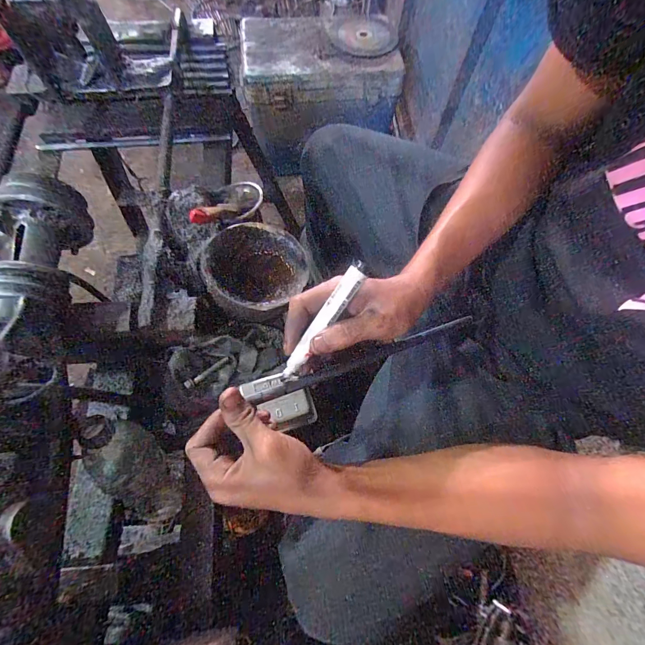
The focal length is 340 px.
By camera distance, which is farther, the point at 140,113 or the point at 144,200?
the point at 144,200

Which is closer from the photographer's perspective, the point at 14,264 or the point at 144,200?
the point at 14,264

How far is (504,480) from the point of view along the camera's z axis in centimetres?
28.6

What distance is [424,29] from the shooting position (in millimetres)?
998

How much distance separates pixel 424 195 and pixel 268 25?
74.0 cm

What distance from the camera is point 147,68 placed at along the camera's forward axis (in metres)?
0.464

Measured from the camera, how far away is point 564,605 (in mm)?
694

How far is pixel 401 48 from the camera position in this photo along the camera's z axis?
3.347 ft

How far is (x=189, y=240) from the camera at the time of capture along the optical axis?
0.413 metres

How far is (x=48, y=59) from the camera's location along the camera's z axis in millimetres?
422

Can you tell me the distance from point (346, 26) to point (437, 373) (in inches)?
47.38

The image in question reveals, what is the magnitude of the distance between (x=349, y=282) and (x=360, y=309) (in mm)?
30

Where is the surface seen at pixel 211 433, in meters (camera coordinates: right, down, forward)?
(-0.094, 0.094, 0.286)

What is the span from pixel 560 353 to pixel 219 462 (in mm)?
339

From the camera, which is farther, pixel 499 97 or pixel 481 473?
pixel 499 97

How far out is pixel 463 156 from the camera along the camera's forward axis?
2.992ft

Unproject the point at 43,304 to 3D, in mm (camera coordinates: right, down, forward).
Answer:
(-263, -17, 318)

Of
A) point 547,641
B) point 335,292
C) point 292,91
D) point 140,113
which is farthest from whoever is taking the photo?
point 292,91

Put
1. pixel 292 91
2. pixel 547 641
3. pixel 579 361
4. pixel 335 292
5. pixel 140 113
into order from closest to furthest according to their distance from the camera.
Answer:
pixel 335 292, pixel 579 361, pixel 140 113, pixel 547 641, pixel 292 91

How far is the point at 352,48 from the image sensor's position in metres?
1.049

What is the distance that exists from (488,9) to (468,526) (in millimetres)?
959

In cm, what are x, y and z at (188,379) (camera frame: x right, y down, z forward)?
(-14.9, 6.3, 37.6)

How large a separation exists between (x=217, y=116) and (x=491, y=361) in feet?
1.897
